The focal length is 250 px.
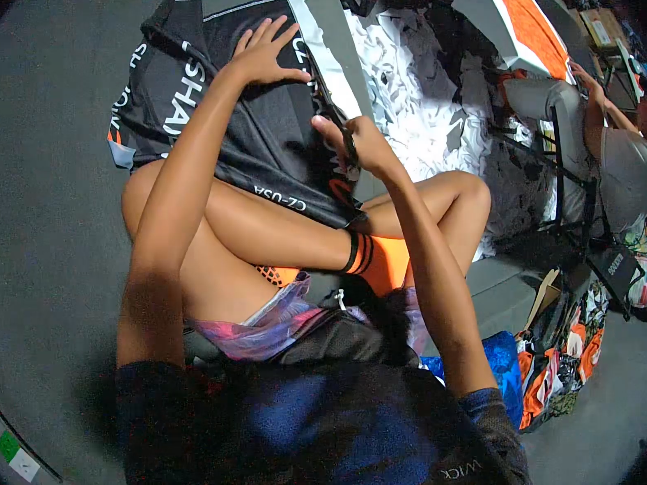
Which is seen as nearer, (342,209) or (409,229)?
(409,229)

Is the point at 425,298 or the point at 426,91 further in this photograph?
the point at 426,91

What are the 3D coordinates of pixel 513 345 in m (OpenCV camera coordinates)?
(0.546, 0.289, 0.522)

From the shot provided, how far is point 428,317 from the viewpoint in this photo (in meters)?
0.302

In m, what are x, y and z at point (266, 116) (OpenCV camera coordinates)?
(-0.085, -0.194, 0.345)

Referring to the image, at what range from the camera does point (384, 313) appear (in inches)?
17.04

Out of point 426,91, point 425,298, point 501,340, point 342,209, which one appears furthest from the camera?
point 426,91

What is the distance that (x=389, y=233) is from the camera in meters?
0.420

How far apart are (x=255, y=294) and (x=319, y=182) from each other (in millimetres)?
201

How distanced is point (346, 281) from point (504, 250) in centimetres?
95.7

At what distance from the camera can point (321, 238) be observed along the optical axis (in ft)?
1.264

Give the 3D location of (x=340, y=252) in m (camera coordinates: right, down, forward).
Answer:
(0.026, 0.015, 0.392)

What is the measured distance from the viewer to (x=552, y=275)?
0.600 meters

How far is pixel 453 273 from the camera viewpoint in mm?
281

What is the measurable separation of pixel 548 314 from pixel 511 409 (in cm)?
40.3

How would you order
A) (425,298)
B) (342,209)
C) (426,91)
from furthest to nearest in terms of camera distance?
1. (426,91)
2. (342,209)
3. (425,298)

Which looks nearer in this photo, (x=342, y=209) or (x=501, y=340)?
(x=342, y=209)

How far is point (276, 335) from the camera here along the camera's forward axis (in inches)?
14.31

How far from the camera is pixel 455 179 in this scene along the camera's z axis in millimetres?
430

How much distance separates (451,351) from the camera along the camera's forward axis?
0.894ft

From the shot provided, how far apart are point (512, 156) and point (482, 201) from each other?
83.2 centimetres

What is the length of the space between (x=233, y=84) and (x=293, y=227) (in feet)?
0.712

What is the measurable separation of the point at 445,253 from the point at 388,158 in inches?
5.53
